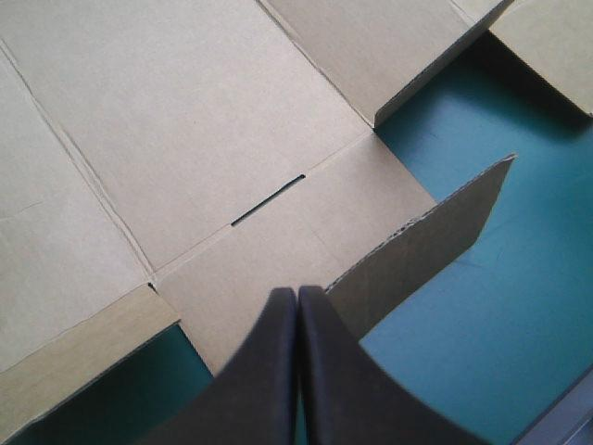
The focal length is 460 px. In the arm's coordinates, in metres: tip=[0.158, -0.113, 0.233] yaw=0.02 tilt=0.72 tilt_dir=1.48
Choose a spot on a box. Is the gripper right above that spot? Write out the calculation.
Box: pixel (184, 120)
Spot straight below the gripper: (271, 347)
Offset right in the picture ≈ -0.060 m
Offset up in the picture ≈ 0.153 m
Picture right, in the arm's axes = (cos(yaw), sin(yaw)) = (cos(0.02), sin(0.02)) = (1.000, 0.020)
Picture up, in the arm's axes = (-sin(yaw), cos(yaw)) = (-0.020, 1.000)
Move = offset right × picture right + offset up × picture up = -0.060 × (1.000, 0.020) + 0.153 × (-0.020, 1.000) = (-0.063, 0.152) m
Target = tip + move = (0.158, -0.113) + (-0.063, 0.152) = (0.095, 0.039) m
Length of the move = √((-0.063)² + 0.152²) = 0.165 m
Lined up (within 0.02 m)? 0.165 ≥ 0.02, so no
